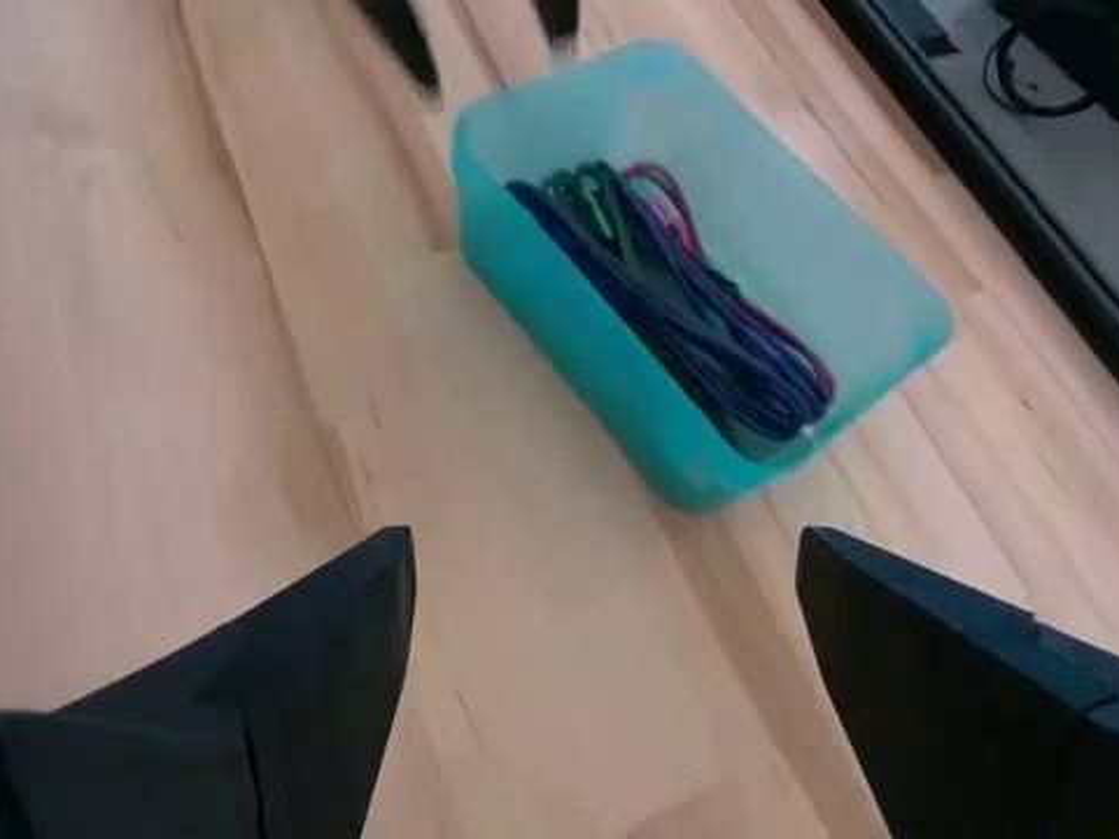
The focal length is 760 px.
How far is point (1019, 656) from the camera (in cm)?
6.8
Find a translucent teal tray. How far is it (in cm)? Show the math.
Pixel: (637, 106)
Edge pixels: (539, 80), (833, 435)
Apparent size = √((833 - 539)² + (435 - 80)²) = 461 px
Real size ≈ 19.2 cm
Depth = focal length × real size / apparent size = 760 × 19.2 / 461 = 31.7 cm
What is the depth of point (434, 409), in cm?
30.5
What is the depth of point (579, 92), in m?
0.327
